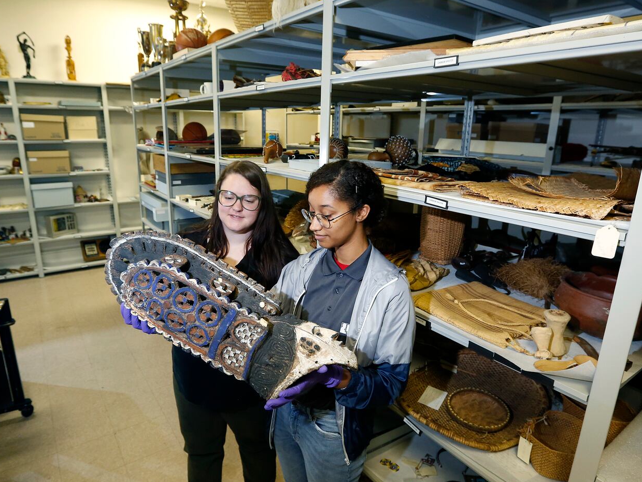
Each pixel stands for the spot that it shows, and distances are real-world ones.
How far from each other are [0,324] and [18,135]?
2.95 m

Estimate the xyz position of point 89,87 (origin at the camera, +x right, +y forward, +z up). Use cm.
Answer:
(-286, 478, 189)

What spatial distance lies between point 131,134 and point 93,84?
816 mm

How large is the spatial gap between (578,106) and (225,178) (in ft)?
8.22

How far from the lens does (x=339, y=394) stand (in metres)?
1.06

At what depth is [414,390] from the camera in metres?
1.67

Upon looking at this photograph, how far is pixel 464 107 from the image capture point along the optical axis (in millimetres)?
2856

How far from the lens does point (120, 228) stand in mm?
5241

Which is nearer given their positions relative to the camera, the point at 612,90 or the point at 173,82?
the point at 612,90

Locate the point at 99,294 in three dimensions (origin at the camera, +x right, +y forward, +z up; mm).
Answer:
(-2425, 4226, -584)

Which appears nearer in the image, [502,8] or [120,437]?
[502,8]

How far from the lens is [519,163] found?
330 centimetres

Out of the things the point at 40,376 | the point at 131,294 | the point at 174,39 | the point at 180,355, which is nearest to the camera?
the point at 131,294

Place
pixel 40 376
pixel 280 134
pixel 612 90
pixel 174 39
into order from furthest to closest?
pixel 280 134 → pixel 174 39 → pixel 40 376 → pixel 612 90

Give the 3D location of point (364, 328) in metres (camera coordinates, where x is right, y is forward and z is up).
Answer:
(0.12, 1.17, -0.25)

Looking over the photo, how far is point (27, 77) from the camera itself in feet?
14.0

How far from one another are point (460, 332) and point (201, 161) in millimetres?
2516

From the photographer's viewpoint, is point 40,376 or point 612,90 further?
point 40,376

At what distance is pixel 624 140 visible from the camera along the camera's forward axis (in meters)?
3.77

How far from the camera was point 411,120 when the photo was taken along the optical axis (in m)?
5.57

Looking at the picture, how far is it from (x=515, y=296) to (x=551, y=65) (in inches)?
31.8

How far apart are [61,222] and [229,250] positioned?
172 inches

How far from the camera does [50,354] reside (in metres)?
3.05
